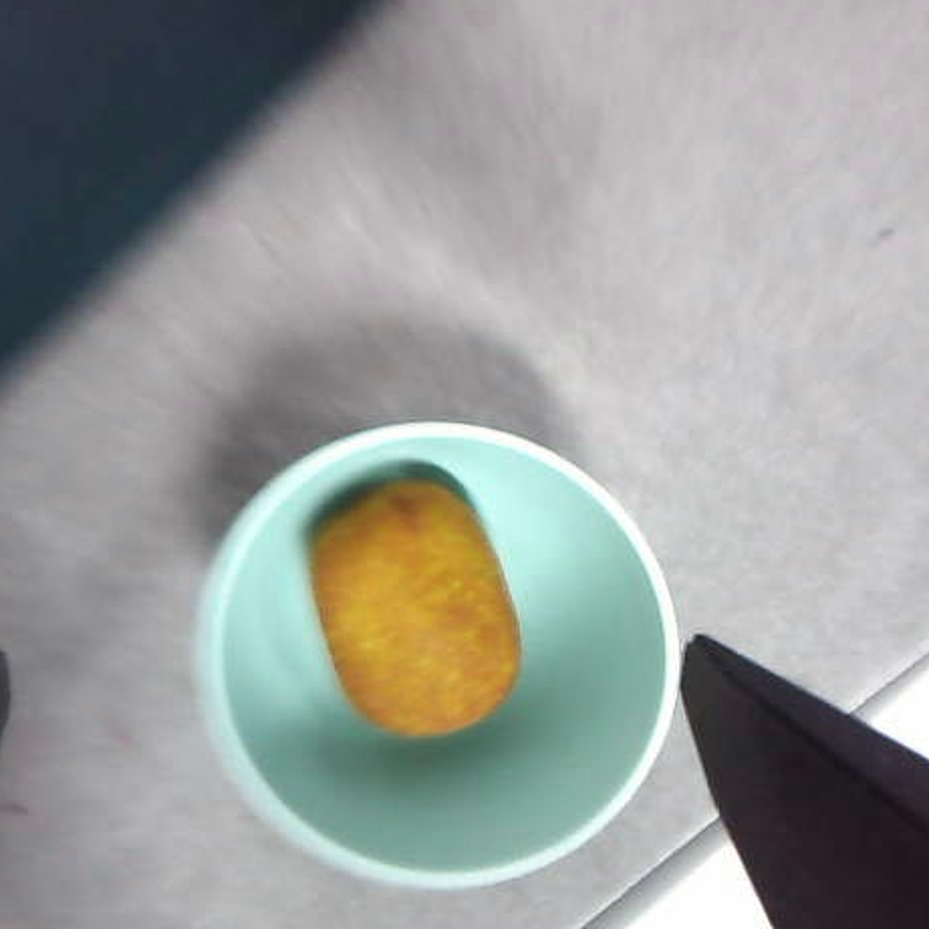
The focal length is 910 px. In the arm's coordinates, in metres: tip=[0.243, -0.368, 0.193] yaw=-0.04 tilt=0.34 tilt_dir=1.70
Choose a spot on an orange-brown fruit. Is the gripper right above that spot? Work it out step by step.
Orange-brown fruit: pixel (408, 581)
Going straight down, the gripper lands at: (382, 544)
Error right in the picture ≈ 0.006 m
Error up in the picture ≈ -0.010 m
Picture right, in the arm's axes = (cos(yaw), sin(yaw)) = (cos(-0.04), sin(-0.04)) = (0.999, -0.040)
Picture up, in the arm's axes = (-sin(yaw), cos(yaw)) = (0.040, 0.999)
Move = error right × picture right + error up × picture up = 0.006 × (0.999, -0.040) + (-0.010) × (0.040, 0.999) = (0.006, -0.010) m
New position = tip + move = (0.243, -0.368) + (0.006, -0.010) = (0.249, -0.378) m
Distance to move = √(0.006² + (-0.010)²) = 0.012 m
Lined up (within 0.02 m)? 0.012 < 0.02, so yes
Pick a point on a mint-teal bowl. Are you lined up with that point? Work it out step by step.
Mint-teal bowl: pixel (476, 807)
Going straight down, the gripper lands at: (382, 544)
Error right in the picture ≈ 0.026 m
Error up in the picture ≈ -0.077 m
Picture right, in the arm's axes = (cos(yaw), sin(yaw)) = (cos(-0.04), sin(-0.04)) = (0.999, -0.040)
Picture up, in the arm's axes = (-sin(yaw), cos(yaw)) = (0.040, 0.999)
Move = error right × picture right + error up × picture up = 0.026 × (0.999, -0.040) + (-0.077) × (0.040, 0.999) = (0.023, -0.078) m
New position = tip + move = (0.243, -0.368) + (0.023, -0.078) = (0.266, -0.446) m
Distance to move = √(0.023² + (-0.078)²) = 0.081 m
Lined up (within 0.02 m)? 0.081 ≥ 0.02, so no
